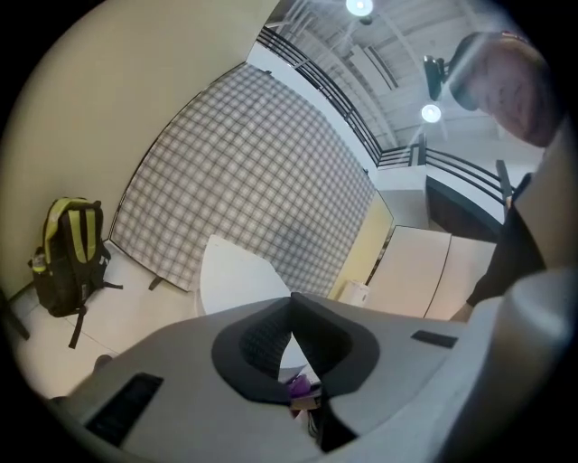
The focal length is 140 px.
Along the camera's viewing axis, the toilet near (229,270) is 0.456 m out.
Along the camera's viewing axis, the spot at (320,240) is 1.198 m out.
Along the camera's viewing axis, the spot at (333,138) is 1.095 m out.
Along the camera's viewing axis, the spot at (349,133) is 2.339 m out.
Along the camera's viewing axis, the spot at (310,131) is 0.975 m out.
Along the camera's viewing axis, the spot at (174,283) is 0.707 m out.
